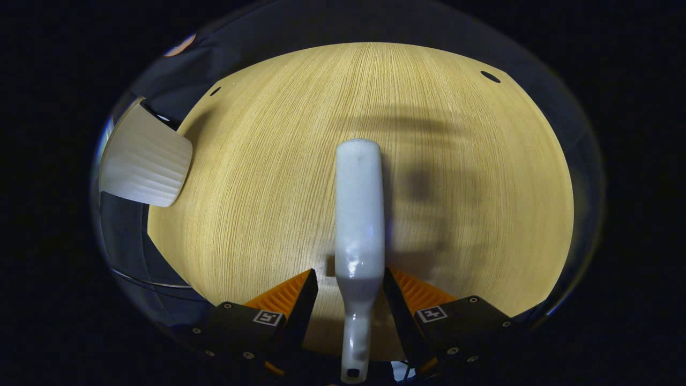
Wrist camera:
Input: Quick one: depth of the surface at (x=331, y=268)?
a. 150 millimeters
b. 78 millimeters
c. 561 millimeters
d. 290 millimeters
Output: a
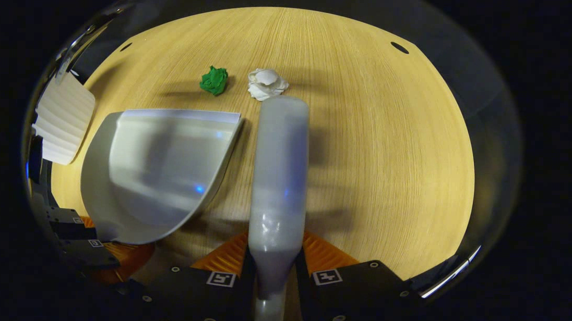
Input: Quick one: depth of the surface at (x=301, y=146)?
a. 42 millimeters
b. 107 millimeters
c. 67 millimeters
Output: b
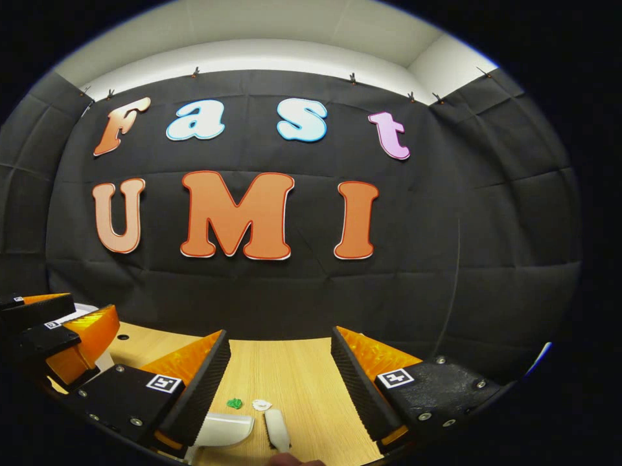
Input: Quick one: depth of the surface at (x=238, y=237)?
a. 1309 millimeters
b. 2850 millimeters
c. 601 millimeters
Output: c
